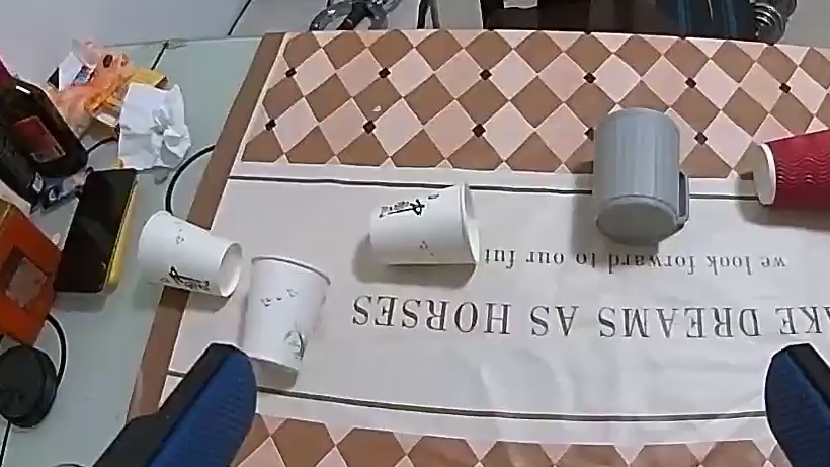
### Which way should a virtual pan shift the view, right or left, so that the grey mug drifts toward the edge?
Left

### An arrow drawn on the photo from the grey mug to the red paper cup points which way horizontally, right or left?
Right

